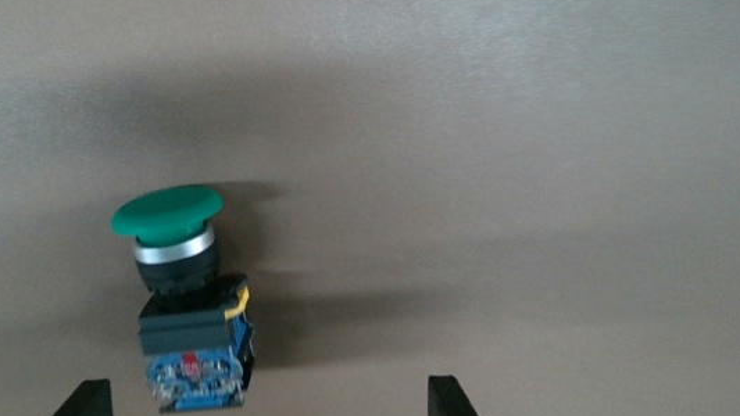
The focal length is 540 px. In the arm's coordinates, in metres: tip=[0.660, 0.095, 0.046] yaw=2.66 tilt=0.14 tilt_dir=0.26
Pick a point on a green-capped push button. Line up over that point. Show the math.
Green-capped push button: pixel (185, 294)
Spot straight below the gripper: (292, 309)
Gap right in the image ~ -0.036 m
Gap up in the image ~ 0.016 m
Image right, in the arm's axes = (cos(yaw), sin(yaw)) = (cos(2.66), sin(2.66)) = (-0.886, 0.463)
Image up, in the arm's axes = (-sin(yaw), cos(yaw)) = (-0.463, -0.886)
Move = gap right * image right + gap up * image up = -0.036 * (-0.886, 0.463) + 0.016 * (-0.463, -0.886) = (0.024, -0.031) m
New position = tip + move = (0.660, 0.095) + (0.024, -0.031) = (0.684, 0.064) m
Length of the move = sqrt(0.024**2 + (-0.031)**2) = 0.039 m
Lined up to begin with (within 0.02 m)? 0.039 >= 0.02, so no
